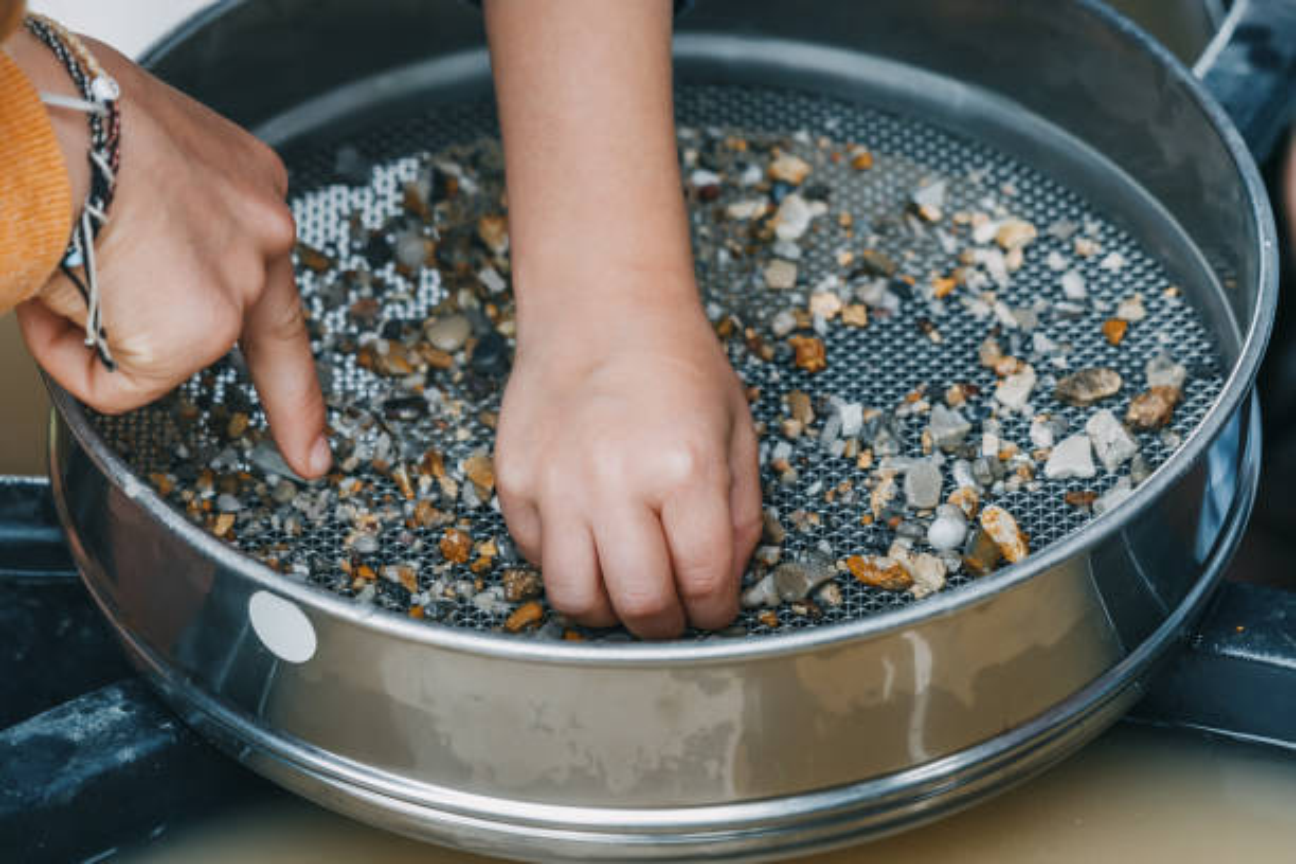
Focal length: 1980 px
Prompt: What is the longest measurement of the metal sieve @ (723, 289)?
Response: Approximately 301 mm.

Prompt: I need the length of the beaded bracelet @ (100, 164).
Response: Approximately 67 mm.

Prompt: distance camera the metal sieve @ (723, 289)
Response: Approximately 544 mm.

